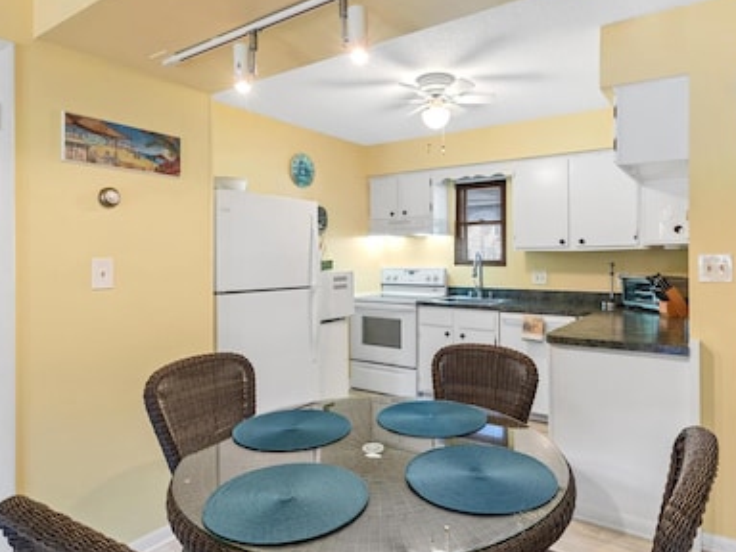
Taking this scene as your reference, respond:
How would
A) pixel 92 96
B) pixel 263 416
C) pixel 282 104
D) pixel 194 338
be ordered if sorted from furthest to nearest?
pixel 282 104
pixel 194 338
pixel 92 96
pixel 263 416

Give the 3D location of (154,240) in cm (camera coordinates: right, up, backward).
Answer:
(-100, 17, -236)

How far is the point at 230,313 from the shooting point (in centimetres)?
272

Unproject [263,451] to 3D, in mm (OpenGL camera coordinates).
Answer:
(-308, -517, -1509)

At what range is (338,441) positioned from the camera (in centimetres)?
157

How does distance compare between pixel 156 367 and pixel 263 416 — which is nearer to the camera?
pixel 263 416

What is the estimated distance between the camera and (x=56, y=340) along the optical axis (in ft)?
6.67

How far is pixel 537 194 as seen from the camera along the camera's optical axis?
13.6ft

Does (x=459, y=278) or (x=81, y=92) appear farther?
(x=459, y=278)

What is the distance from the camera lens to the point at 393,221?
4.96 m

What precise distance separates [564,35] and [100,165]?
2321 millimetres

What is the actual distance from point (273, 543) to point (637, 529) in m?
2.10

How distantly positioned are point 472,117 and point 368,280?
78.4 inches

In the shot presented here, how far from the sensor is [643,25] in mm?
2294

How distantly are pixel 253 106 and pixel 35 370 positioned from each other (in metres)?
2.48

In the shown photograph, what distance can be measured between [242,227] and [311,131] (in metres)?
2.00

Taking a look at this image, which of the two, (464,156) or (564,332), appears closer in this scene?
(564,332)

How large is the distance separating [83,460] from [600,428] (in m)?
2.36

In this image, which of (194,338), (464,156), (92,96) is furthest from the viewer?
(464,156)

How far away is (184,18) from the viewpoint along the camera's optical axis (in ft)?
5.87

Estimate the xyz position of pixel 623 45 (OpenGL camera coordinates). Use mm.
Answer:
(1270, 1148, -2343)

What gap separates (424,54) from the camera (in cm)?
269

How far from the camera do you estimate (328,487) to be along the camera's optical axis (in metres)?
1.25
